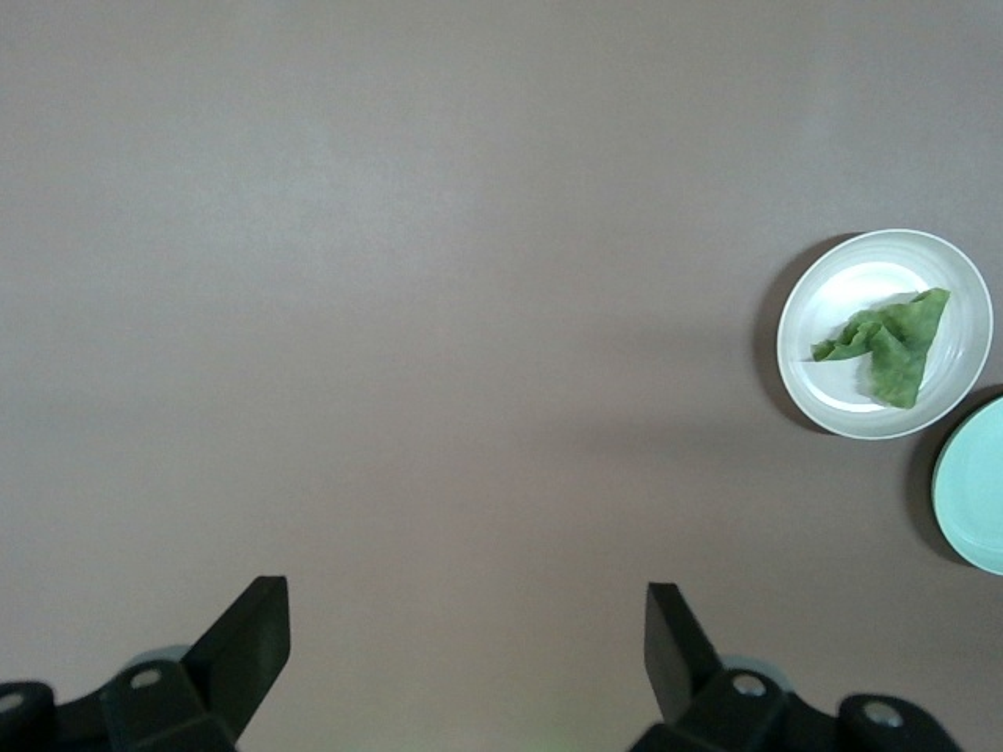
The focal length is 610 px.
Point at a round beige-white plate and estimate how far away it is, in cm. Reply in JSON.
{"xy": [879, 267], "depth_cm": 56.4}
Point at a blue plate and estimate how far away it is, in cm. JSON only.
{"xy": [969, 466], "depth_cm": 60.1}
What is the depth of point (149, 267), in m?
0.588
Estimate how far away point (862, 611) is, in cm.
63.9
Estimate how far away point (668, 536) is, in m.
0.628
